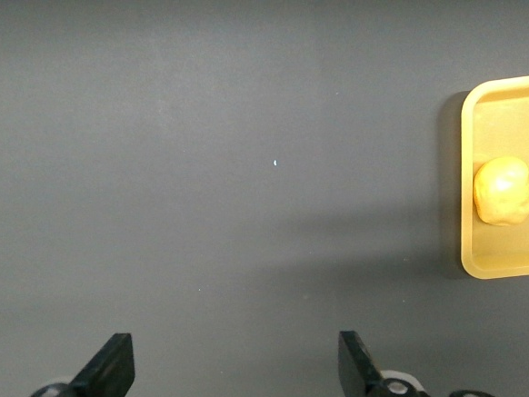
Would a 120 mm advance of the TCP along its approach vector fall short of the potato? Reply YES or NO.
YES
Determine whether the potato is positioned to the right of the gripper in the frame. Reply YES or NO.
YES
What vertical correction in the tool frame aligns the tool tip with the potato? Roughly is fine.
Roughly 78 mm up.
